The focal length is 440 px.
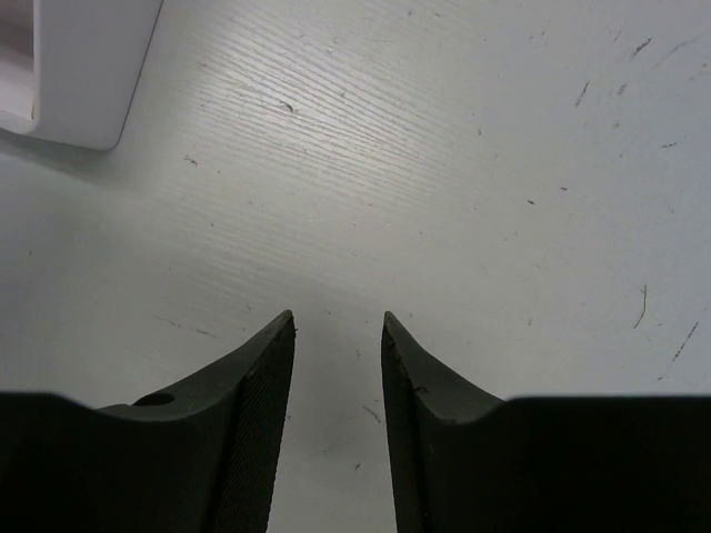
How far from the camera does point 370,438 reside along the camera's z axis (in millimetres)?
273

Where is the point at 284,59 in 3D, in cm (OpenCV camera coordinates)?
(-3.9, -11.7, 23.7)

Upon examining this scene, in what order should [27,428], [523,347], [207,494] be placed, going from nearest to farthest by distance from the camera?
[27,428] < [207,494] < [523,347]

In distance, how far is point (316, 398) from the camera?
0.27 m

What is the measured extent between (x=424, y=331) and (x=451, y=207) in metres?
0.08

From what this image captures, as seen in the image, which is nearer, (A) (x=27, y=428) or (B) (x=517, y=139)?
(A) (x=27, y=428)

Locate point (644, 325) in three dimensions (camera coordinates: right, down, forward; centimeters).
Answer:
(18.6, 3.4, 27.7)

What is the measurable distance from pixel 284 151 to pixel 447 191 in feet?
0.31

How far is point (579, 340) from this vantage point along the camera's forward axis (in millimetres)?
275

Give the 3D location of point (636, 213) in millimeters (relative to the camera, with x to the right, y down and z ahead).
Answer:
(173, -37, 266)

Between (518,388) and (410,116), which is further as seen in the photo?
(518,388)

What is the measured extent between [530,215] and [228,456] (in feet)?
0.77

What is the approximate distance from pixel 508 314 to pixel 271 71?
0.20 metres

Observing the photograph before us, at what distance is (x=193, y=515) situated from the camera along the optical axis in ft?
0.21

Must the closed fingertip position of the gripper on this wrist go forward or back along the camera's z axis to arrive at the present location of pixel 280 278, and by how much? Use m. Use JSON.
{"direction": "forward", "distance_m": 0.104}

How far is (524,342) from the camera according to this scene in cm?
27.2

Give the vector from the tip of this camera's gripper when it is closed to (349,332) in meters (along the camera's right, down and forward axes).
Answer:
(0.002, 0.019, 0.112)

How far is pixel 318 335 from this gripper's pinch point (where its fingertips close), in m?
0.11

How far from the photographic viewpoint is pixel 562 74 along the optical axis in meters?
0.25

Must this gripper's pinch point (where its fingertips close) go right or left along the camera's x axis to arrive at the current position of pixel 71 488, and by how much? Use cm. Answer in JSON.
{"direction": "left", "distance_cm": 1.9}

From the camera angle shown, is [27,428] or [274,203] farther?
[274,203]

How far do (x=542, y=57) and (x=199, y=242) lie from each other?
223 mm

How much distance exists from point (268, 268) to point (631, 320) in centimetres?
23.1

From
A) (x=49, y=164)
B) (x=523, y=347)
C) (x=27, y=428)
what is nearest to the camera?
(x=27, y=428)

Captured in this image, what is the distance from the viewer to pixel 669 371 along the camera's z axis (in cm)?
28.3

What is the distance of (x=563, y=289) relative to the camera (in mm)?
269

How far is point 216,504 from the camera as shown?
70mm
